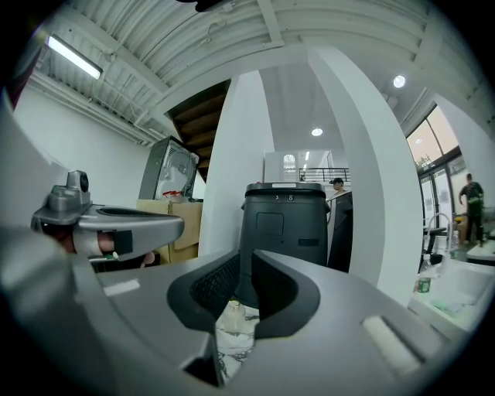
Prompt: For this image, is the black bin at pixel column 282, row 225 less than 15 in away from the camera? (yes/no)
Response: no

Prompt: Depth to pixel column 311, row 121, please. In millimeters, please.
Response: Maybe 3813 mm.

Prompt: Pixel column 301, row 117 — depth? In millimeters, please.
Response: Roughly 3781 mm.

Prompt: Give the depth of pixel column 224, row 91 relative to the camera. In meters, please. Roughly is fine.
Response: Estimated at 1.31 m.

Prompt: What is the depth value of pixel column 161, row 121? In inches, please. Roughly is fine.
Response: 67 in, roughly.

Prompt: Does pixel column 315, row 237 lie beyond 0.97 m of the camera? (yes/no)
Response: no

